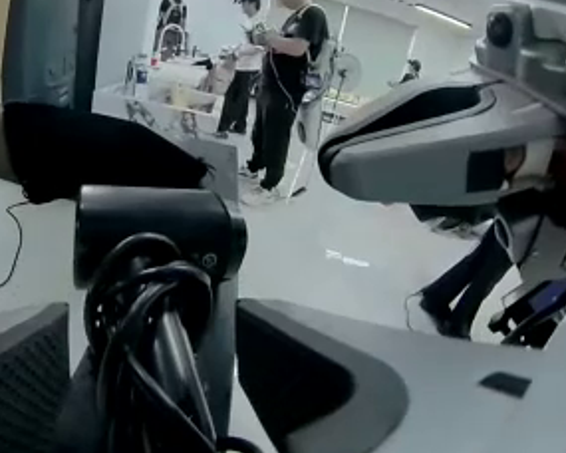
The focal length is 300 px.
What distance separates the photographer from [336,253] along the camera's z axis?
2.077 m

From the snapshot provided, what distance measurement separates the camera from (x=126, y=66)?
1.166m

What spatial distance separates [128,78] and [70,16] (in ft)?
1.297

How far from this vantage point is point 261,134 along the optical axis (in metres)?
2.149

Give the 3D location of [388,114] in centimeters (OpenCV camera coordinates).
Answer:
(5.6, -5.3, 15.4)

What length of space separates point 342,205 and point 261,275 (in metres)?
1.305

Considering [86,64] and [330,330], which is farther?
[86,64]

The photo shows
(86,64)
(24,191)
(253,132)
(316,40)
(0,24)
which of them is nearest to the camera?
(24,191)

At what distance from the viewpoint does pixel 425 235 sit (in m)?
2.815

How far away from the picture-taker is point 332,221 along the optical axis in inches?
95.01

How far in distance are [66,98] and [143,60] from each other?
0.387 metres

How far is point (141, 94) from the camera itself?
1.060 metres

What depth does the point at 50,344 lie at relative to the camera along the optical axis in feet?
0.214

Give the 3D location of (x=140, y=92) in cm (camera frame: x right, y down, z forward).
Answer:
(-55.5, -54.8, 104.8)

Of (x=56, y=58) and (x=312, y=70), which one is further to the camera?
(x=312, y=70)

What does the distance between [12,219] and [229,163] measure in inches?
12.71

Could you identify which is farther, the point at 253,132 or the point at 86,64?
the point at 253,132

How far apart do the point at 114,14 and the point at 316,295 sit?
5.708 ft

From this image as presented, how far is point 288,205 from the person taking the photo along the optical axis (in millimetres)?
2363

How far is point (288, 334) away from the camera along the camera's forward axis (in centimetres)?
8.0

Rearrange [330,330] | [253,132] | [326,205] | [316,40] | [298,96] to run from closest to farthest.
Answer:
[330,330]
[316,40]
[298,96]
[253,132]
[326,205]

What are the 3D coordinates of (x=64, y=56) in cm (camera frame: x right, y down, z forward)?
(-82.3, -67.3, 84.1)

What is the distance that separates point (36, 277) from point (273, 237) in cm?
169.6
